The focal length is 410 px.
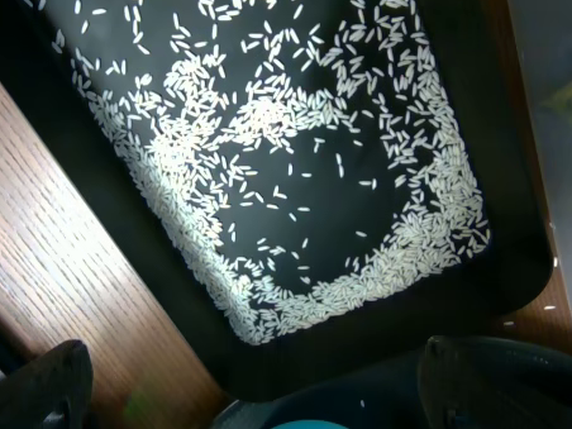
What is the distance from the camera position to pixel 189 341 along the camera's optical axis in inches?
8.94

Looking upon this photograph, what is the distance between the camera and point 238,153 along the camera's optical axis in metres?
0.22

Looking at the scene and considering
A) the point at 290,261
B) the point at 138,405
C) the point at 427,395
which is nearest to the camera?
the point at 427,395

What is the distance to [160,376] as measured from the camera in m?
0.28

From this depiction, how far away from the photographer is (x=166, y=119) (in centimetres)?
20.6

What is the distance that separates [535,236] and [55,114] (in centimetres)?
24.3

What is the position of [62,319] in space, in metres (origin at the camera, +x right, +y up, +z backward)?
(-0.148, -0.069, -0.261)

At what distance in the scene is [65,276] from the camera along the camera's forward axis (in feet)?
0.81

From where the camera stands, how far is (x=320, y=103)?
20.8cm

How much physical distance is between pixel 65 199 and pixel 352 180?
0.16 m

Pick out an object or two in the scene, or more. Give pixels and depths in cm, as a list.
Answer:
- black tray (38, 62): 18.8 cm

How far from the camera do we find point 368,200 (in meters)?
0.23

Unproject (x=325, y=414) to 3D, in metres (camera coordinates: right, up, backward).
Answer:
(0.027, -0.139, -0.288)

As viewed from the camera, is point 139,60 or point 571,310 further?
point 571,310

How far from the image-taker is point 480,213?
23.6 cm

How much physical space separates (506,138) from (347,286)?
0.12m

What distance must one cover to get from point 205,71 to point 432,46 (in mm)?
109

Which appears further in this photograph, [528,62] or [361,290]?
[361,290]
